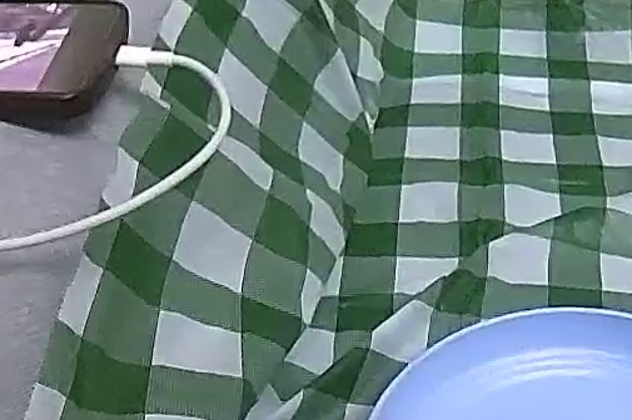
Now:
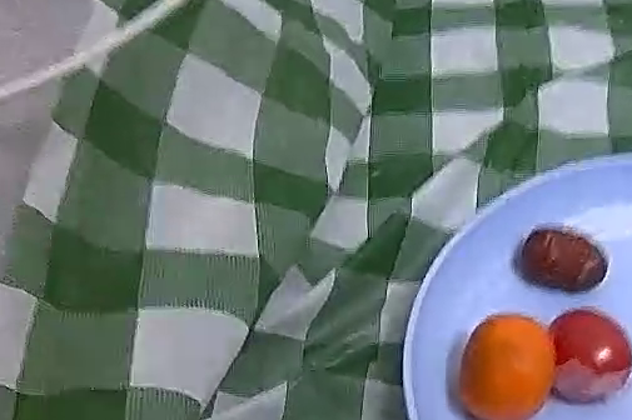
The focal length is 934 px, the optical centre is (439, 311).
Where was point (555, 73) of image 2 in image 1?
[506, 227]
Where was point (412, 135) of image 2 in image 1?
[377, 276]
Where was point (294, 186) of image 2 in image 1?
[274, 319]
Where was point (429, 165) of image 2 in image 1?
[390, 304]
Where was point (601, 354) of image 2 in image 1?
out of view
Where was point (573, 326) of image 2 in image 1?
out of view
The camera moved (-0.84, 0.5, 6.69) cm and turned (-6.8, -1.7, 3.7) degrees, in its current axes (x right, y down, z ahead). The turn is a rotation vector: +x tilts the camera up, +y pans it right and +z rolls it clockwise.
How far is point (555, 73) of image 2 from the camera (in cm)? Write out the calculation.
Match in image 1: (506, 227)
Lens distortion: too large to triangulate
Depth by eye ≈ 43.5 cm
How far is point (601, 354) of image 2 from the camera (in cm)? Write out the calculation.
Match in image 1: out of view, so can't triangulate
Depth by eye ≈ 30.8 cm
